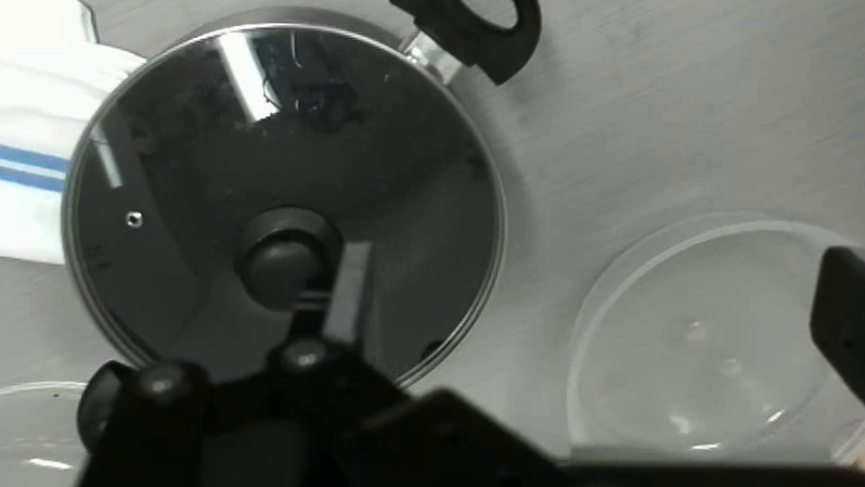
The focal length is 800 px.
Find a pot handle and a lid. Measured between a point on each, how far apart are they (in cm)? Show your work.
Pot handle: at (512, 51), depth ≈ 43.3 cm
Lid: at (391, 161), depth ≈ 43.3 cm
Offset across the image ≈ 8.9 cm
Depth offset = 43.3 − 43.3 = 0.0 cm
Distance = √(offset across the image² + depth offset²) = √(8.9² + 0.0²) = 8.9 cm
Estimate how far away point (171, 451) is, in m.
0.094
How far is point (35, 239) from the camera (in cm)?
52.8
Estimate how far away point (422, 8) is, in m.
0.416
